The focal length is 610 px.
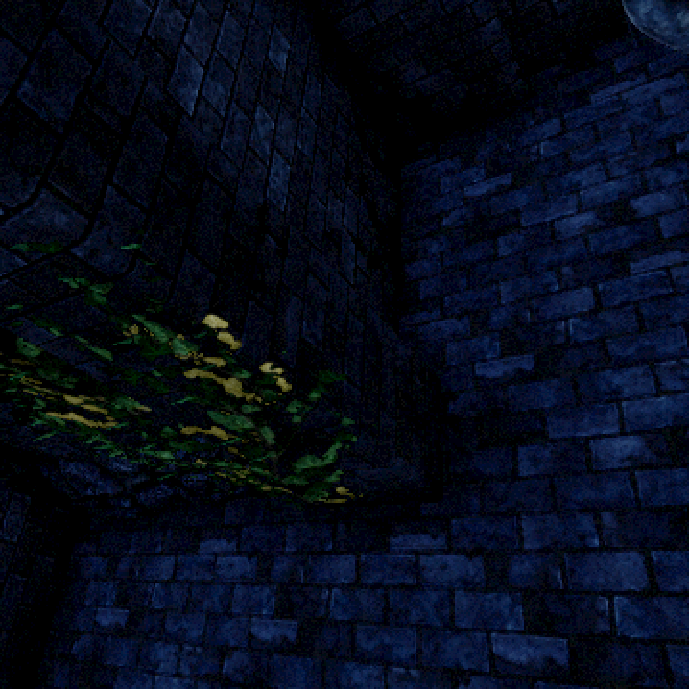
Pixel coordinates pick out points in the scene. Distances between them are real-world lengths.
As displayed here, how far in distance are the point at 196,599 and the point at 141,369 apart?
239 cm

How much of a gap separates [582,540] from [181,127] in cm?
271

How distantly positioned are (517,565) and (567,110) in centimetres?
316

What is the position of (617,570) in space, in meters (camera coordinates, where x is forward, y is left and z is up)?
(3.14, -1.23, -1.03)

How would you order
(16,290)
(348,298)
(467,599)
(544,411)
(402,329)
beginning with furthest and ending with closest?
(402,329), (544,411), (467,599), (348,298), (16,290)

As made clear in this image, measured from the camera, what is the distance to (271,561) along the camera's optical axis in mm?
4084

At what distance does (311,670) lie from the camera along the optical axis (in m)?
3.63

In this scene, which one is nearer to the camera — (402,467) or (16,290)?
(16,290)

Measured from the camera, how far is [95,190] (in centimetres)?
181

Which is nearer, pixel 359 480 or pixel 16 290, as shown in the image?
pixel 16 290

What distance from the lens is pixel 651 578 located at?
3062 millimetres

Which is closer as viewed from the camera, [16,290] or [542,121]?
[16,290]

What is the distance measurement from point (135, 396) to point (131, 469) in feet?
6.14

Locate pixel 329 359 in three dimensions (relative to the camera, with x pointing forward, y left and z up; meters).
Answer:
(2.88, 0.09, -0.06)

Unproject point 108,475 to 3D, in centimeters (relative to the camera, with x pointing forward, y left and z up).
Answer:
(454, 181, -98)

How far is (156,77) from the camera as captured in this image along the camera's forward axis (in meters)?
2.61

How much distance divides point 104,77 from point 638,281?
3.09m

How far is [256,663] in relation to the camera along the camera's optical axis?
150 inches

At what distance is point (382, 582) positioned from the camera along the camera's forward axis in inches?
144

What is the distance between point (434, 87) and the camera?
471 centimetres

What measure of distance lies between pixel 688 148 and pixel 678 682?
2899 millimetres

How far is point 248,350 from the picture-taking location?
235 centimetres

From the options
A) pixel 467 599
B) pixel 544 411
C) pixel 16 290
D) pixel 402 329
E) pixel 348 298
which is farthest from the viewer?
pixel 402 329
